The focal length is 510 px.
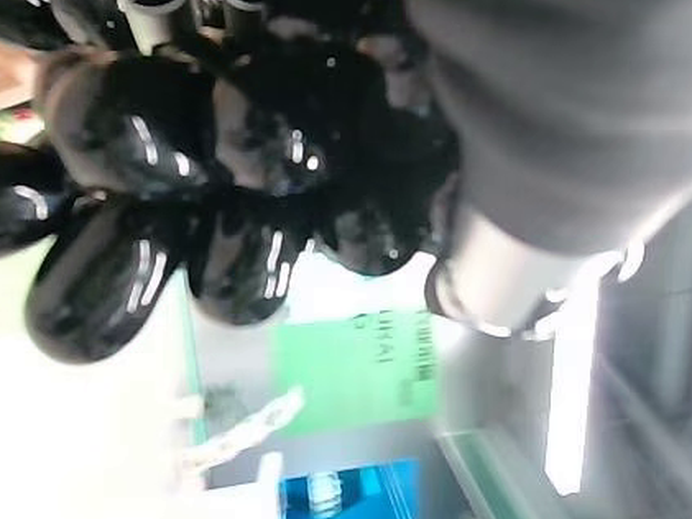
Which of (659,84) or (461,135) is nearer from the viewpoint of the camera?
(659,84)

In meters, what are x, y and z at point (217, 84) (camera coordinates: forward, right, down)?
(0.080, -0.020, -0.028)

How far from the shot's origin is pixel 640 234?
7.1cm

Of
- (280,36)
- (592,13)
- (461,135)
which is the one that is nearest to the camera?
(592,13)

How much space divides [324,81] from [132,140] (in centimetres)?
3.2

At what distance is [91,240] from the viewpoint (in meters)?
0.084

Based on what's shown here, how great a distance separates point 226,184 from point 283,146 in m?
0.017

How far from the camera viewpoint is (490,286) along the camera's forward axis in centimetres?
8.7

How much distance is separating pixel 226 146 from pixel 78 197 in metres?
0.031

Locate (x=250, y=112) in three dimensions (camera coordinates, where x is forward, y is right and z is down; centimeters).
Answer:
(7.7, -1.5, -2.2)

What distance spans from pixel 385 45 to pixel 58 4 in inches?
3.02

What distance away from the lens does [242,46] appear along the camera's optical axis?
0.361 feet

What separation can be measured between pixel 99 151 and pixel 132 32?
0.171 feet

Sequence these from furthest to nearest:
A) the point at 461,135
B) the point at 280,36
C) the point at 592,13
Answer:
the point at 280,36
the point at 461,135
the point at 592,13

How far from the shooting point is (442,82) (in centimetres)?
6.7

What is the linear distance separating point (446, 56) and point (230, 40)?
64 millimetres

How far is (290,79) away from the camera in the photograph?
0.081 metres

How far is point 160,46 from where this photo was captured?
108 millimetres

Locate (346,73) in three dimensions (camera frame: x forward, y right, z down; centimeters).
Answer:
(8.6, 0.0, -3.2)

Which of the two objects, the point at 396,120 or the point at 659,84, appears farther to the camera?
the point at 396,120

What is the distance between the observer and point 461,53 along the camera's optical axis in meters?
0.060

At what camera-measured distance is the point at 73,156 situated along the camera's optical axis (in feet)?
0.252
